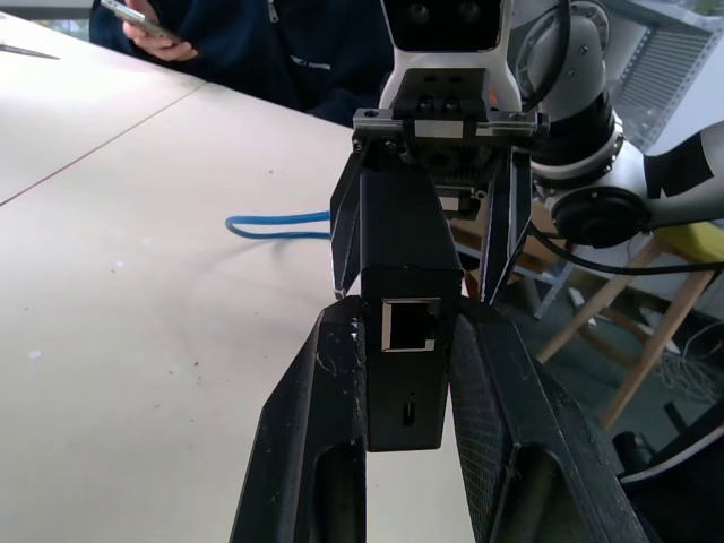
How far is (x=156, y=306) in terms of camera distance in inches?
11.45

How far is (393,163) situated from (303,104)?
704 millimetres

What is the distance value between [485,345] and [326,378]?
2.7 cm

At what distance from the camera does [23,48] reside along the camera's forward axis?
574 millimetres

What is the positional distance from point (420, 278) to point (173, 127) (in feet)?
1.706

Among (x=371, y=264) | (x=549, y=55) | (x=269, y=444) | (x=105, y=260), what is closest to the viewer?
(x=269, y=444)

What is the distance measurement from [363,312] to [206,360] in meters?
0.207

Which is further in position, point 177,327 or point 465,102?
point 177,327

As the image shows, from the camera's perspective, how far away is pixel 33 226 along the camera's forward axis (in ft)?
1.040

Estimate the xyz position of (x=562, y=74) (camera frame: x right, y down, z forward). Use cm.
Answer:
(11.9, -11.9, 26.2)

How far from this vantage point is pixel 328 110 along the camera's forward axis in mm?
784

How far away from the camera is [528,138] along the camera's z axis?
0.154m

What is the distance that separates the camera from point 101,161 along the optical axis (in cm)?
41.2

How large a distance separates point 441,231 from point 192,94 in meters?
0.643

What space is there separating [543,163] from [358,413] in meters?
0.299

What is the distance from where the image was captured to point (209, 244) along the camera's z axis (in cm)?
36.0

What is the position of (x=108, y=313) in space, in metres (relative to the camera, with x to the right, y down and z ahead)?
(-0.158, 0.025, 0.274)

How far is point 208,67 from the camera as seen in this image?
69.9cm

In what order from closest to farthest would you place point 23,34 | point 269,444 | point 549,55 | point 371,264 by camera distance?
point 269,444 < point 371,264 < point 549,55 < point 23,34

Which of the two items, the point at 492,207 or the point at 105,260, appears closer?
the point at 492,207

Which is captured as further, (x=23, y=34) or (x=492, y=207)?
(x=23, y=34)

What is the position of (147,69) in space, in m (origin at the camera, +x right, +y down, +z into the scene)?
(-0.320, -0.304, 0.656)

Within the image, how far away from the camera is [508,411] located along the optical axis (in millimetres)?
62
